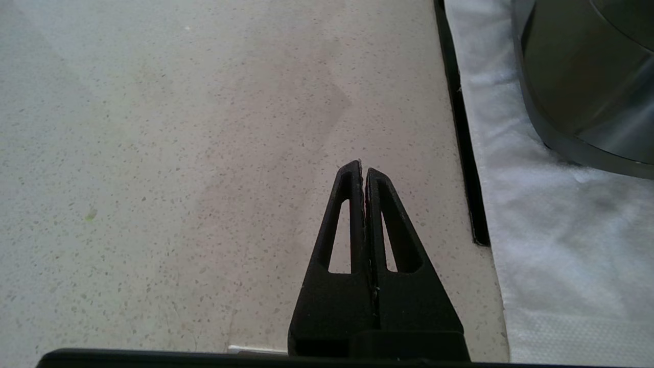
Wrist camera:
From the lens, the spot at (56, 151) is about 0.35 meters away.
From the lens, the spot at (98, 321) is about 0.26 meters away.
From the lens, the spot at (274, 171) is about 0.34 meters away.
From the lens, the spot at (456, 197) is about 0.33 meters away.
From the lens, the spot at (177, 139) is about 0.36 meters away.
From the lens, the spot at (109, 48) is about 0.43 meters away.
